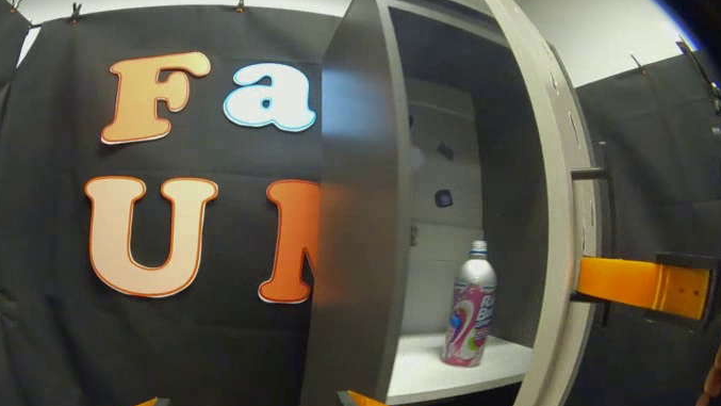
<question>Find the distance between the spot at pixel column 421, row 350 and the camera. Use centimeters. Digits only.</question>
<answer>51.3</answer>
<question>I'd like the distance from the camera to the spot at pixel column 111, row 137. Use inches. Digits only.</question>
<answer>25.2</answer>
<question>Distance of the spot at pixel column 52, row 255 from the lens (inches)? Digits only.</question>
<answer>21.3</answer>
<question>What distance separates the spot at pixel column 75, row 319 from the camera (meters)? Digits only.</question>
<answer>0.532</answer>
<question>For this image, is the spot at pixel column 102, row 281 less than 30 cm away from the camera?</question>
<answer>No.</answer>
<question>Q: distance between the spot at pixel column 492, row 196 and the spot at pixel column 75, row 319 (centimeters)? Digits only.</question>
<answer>101.0</answer>
